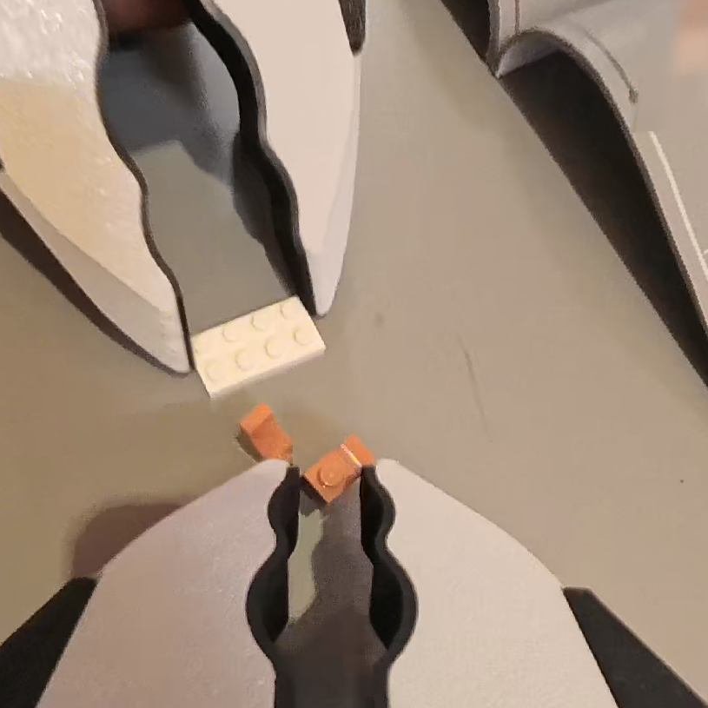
Depth to pixel (443, 441), please. No need to be exact.
Answer: 18 centimeters
Depth ordering question: pixel (568, 377) in front of pixel (651, 594) relative to the camera?
Answer: no
Quick check: how far is pixel (572, 317) from pixel (77, 376)? No need to be exact.
Answer: 13 centimeters
Distance between pixel (443, 441) and pixel (568, 377) please
No need to be exact.
Answer: 4 centimeters
Would you say pixel (509, 524) is behind pixel (572, 317), depth-wise, from the camera's view?
Answer: no
